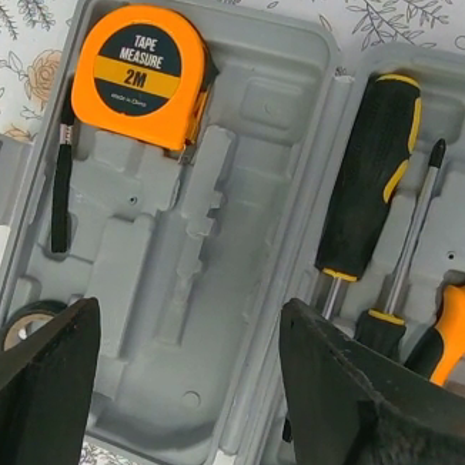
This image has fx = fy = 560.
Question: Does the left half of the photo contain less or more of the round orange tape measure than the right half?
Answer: more

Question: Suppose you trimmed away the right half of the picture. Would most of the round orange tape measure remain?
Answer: yes

